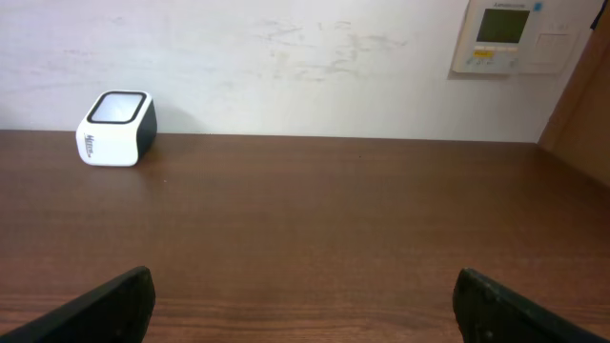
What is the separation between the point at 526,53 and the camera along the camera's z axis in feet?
1.86

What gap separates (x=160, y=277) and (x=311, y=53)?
434mm

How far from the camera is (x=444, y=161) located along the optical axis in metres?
0.57

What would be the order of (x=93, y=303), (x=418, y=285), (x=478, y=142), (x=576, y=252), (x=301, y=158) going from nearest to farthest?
(x=93, y=303) → (x=418, y=285) → (x=576, y=252) → (x=301, y=158) → (x=478, y=142)

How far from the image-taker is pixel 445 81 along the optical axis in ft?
1.94

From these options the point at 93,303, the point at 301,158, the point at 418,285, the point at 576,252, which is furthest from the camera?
the point at 301,158

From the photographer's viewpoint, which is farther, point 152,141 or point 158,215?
point 152,141

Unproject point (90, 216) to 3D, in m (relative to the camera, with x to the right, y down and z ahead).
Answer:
(-0.264, 0.058, 0.381)

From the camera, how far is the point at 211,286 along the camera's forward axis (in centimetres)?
30.0

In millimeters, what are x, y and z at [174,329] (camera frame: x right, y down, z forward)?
(-108, 135, 260)

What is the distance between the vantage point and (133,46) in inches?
21.22

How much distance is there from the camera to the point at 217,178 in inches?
18.71

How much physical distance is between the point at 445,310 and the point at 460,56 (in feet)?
1.52

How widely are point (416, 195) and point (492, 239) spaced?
0.371 ft

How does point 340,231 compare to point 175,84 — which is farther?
point 175,84

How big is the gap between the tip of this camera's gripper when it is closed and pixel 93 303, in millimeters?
54

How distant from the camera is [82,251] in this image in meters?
0.33

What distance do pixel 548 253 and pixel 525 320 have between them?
0.40m

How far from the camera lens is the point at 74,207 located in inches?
15.59

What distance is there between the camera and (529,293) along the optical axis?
12.33 inches

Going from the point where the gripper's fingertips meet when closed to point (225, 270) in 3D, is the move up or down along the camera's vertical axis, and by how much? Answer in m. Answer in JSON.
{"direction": "down", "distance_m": 0.068}

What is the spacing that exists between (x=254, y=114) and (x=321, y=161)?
6.77 inches

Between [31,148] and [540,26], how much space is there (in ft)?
3.01

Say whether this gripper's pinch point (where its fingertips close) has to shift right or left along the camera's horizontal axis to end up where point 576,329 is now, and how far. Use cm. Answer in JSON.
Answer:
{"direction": "right", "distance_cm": 5.4}

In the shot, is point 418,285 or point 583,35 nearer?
point 418,285

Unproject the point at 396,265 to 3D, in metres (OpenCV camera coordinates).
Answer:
(0.103, 0.104, 0.337)

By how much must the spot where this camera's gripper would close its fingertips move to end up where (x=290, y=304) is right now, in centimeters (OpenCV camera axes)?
(-1.1, 9.0, 19.3)
